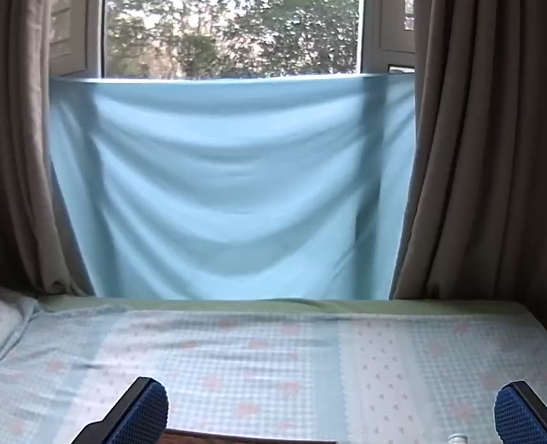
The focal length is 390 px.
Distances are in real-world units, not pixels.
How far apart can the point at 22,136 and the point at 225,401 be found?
0.925 metres

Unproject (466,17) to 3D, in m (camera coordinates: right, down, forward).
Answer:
(0.446, -0.527, 0.787)

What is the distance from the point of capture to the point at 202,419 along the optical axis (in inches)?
27.09

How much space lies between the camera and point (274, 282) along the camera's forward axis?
1.298 m

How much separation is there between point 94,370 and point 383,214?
0.943 m

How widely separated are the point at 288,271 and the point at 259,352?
443mm

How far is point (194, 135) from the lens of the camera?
117.3 cm

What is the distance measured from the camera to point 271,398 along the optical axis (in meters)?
0.736

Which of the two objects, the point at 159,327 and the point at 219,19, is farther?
the point at 219,19

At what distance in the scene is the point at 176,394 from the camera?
755mm

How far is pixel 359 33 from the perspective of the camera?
1.072 m

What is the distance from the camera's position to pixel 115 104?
116.0cm

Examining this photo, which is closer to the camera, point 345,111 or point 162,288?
point 345,111

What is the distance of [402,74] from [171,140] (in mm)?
724

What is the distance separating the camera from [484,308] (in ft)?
3.172

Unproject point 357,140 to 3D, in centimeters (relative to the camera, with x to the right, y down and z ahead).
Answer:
(24.4, -24.9, 113.4)

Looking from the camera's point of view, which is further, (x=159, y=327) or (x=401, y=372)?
(x=159, y=327)
